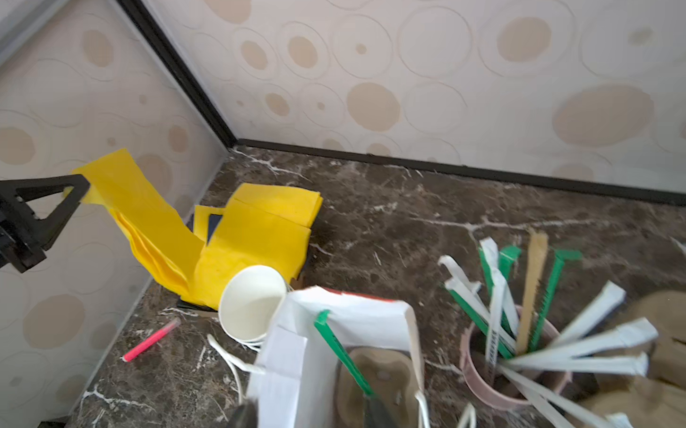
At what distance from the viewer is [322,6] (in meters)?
0.504

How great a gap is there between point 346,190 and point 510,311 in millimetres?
375

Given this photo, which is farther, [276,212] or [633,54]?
[276,212]

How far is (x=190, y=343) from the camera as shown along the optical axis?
1.862 feet

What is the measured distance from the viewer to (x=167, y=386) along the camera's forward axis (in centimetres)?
53.3

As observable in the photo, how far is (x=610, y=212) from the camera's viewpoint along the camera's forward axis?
0.520 m

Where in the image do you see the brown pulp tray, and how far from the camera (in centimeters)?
[379, 378], 44.7 centimeters

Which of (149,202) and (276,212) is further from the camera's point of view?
(276,212)

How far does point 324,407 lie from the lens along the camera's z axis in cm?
38.2

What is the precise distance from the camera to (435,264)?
1.770 ft

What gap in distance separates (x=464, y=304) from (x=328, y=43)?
17.24 inches

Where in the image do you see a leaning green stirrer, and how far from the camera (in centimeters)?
[340,348], 35.3 centimeters

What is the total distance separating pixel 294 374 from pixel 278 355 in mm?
27

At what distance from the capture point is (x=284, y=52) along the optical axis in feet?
1.965

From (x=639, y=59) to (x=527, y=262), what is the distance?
10.26 inches

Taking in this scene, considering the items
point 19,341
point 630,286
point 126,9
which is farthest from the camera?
point 126,9

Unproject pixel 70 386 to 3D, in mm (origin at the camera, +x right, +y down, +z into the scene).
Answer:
(-584, 344, 595)

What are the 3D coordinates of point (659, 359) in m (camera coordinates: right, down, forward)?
(0.321, 0.141, 0.354)

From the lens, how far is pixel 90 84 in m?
0.566
